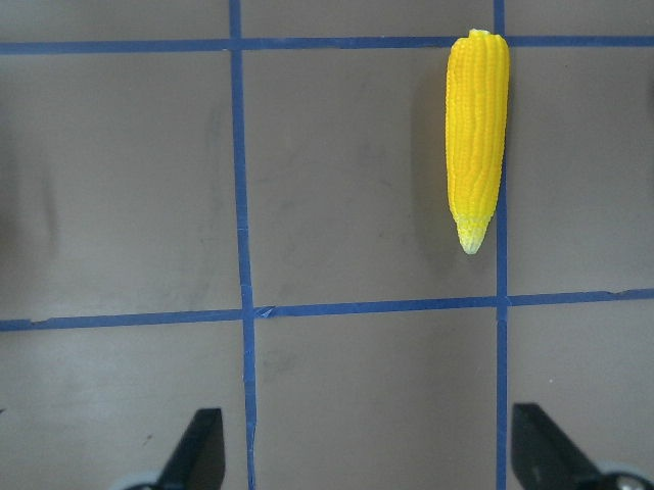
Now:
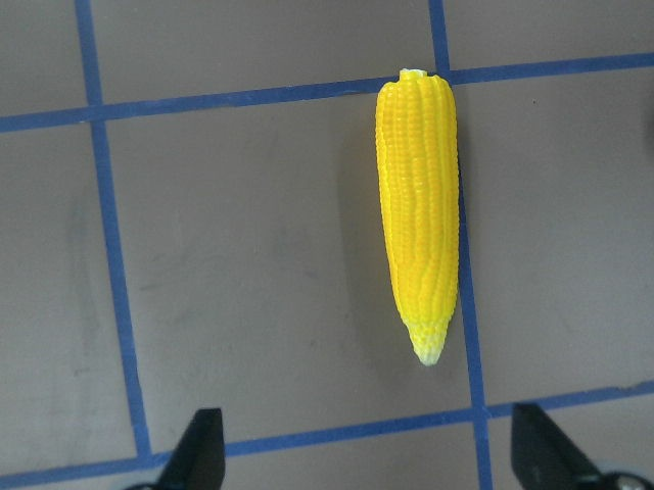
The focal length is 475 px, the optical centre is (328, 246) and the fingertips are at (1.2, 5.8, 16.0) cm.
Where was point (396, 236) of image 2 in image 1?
[457, 152]
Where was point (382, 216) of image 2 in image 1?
[446, 139]
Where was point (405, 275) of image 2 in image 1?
[461, 181]
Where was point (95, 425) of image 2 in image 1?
[212, 281]
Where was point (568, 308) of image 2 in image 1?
[577, 227]
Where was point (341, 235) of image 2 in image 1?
[411, 154]
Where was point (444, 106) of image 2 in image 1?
[502, 57]
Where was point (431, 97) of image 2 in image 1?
[494, 49]
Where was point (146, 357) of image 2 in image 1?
[255, 233]
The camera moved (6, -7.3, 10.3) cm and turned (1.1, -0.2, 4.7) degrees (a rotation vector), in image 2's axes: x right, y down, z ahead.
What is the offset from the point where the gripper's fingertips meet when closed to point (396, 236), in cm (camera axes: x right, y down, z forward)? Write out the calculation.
Same point in image 1: (457, 152)
Lens distortion: small
Without the rotation = (457, 152) rotated by (-1.1, 0.2, -4.7) degrees = (451, 151)
Shift in y = 151 - 236 = -85 px
Pixels from centre = 151 - 246 = -95 px
Depth = (focal length * move down - pixels from centre * move ahead) / shift = (475 * (-7.3) - (-95) * 10.3) / (-85) = (-3467.5 - (-978.5)) / (-85) = -2489 / (-85) = 29.3 cm
Right of the camera = (x - centre x) * depth / focal length = (396 - 328) * 29.3 / 475 = 4.2 cm
Down from the camera = (y - centre y) * depth / focal length = (236 - 246) * 29.3 / 475 = -0.6 cm
Offset = (right, down, depth) - fingertips = (4.2, -0.6, 29.3) - (1.2, 5.8, 16.0) = (3.0, -6.4, 13.3) cm
Is that point where the fingertips would close? no
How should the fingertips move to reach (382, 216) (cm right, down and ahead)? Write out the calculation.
Same point in image 1: (446, 139)
Lens distortion: small
Without the rotation = (446, 139) rotated by (-1.1, 0.2, -4.7) degrees = (438, 139)
Shift in y = 139 - 216 = -77 px
Pixels from centre = 139 - 246 = -107 px
Depth = (focal length * move down - pixels from centre * move ahead) / shift = (475 * (-7.3) - (-107) * 10.3) / (-77) = (-3467.5 - (-1102.1)) / (-77) = -2365.4 / (-77) = 30.7 cm
Right of the camera = (x - centre x) * depth / focal length = (382 - 328) * 30.7 / 475 = 3.5 cm
Down from the camera = (y - centre y) * depth / focal length = (216 - 246) * 30.7 / 475 = -1.9 cm
Offset = (right, down, depth) - fingertips = (3.5, -1.9, 30.7) - (1.2, 5.8, 16.0) = (2.3, -7.7, 14.7) cm
Is that point where the fingertips would close? no
